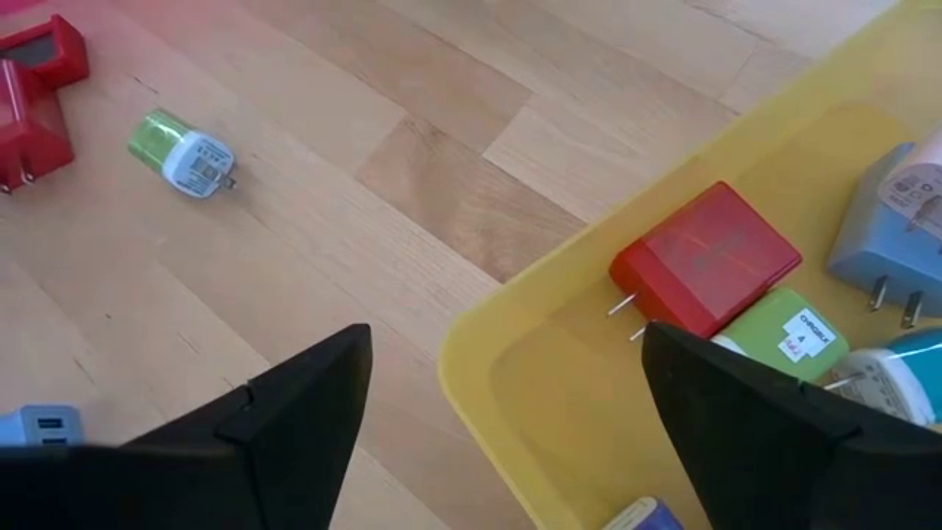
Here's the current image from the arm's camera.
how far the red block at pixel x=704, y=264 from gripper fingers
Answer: 11.1 centimeters
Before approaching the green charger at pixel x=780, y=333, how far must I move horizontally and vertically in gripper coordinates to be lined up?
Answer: right by 10.0 centimeters; down by 2.6 centimeters
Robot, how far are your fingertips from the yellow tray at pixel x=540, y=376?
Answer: 10.1 centimeters
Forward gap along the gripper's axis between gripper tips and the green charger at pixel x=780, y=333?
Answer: 5.5 centimeters
